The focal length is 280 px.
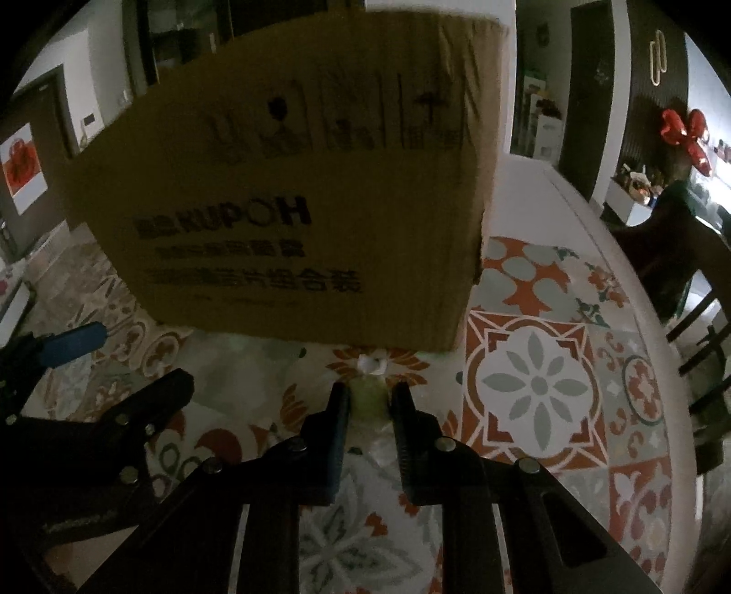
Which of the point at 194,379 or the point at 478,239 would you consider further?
the point at 194,379

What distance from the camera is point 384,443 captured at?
0.391 ft

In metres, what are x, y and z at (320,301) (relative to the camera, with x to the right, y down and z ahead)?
(-0.023, -0.006, 0.127)

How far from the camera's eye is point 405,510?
9.8 cm

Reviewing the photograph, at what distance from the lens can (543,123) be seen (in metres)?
2.069

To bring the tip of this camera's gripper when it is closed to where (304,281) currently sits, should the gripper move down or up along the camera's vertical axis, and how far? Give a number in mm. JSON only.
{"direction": "up", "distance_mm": 50}

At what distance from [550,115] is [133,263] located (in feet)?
11.859

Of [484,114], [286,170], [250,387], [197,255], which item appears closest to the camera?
[484,114]

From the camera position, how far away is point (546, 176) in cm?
32.3

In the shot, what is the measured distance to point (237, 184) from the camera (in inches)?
3.22

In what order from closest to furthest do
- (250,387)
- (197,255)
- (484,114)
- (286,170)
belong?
(484,114)
(286,170)
(197,255)
(250,387)

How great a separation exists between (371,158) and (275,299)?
0.084m

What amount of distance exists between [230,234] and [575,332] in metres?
0.200

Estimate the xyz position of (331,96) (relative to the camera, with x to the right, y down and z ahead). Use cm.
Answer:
(-1.0, -5.7, 5.7)

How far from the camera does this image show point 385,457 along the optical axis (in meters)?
0.115

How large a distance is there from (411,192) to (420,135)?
1.9 cm

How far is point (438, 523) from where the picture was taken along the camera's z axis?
92 mm

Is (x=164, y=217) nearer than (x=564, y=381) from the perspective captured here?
Yes

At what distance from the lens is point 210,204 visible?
0.089 m

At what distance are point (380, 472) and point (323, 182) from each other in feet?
0.381

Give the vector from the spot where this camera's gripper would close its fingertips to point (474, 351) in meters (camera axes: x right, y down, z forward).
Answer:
(0.057, -0.016, 0.018)

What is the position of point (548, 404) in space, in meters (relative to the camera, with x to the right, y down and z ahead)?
(0.093, 0.047, 0.121)

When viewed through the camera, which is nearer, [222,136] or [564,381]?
[222,136]

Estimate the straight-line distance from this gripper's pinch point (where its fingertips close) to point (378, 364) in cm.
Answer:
2.1

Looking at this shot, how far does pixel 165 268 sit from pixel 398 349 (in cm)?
13.8

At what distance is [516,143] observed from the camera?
2649mm

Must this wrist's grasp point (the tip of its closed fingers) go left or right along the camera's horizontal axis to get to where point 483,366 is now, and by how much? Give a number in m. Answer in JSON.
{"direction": "right", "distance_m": 0.060}
